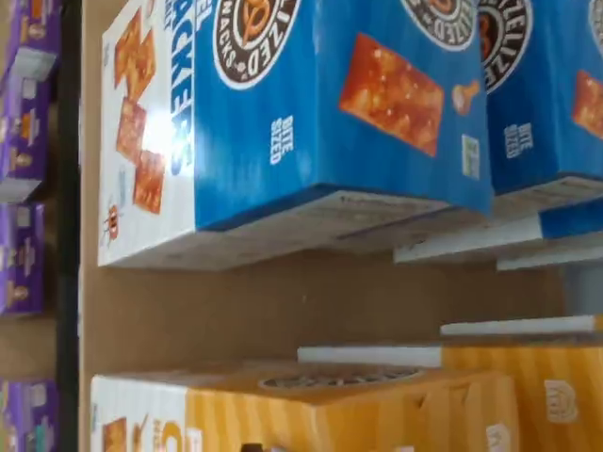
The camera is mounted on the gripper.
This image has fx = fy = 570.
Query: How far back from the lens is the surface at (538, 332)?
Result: The surface at (538, 332) has a depth from the camera of 36.0 centimetres.
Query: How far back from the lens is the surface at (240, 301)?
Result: The surface at (240, 301) has a depth from the camera of 36.7 centimetres.
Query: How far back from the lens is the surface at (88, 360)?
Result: The surface at (88, 360) has a depth from the camera of 30.9 centimetres.
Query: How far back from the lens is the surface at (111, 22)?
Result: The surface at (111, 22) has a depth from the camera of 34.9 centimetres.
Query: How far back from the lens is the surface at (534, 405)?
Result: The surface at (534, 405) has a depth from the camera of 23.6 centimetres.
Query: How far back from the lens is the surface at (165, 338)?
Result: The surface at (165, 338) has a depth from the camera of 33.5 centimetres.
